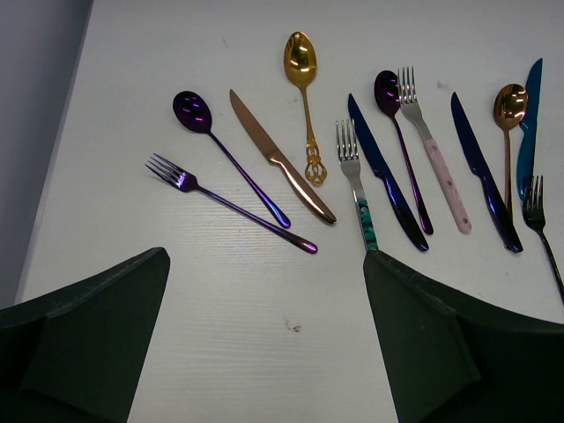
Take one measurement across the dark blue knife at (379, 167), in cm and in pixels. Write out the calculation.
True size ≈ 19.8 cm
Opposite edges: (348, 105), (422, 251)
Size in the image = √((422 - 348)² + (251 - 105)²) = 164 px
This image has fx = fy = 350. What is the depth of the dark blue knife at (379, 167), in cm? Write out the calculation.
Depth = focal length · true size / size in the image = 350 · 19.8 / 164 = 42.3 cm
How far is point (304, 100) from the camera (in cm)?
43.1
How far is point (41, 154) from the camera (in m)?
0.419
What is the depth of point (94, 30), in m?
0.468
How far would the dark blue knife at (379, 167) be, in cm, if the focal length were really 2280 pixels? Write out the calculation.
Depth = focal length · true size / size in the image = 2280 · 19.8 / 164 = 275.3 cm
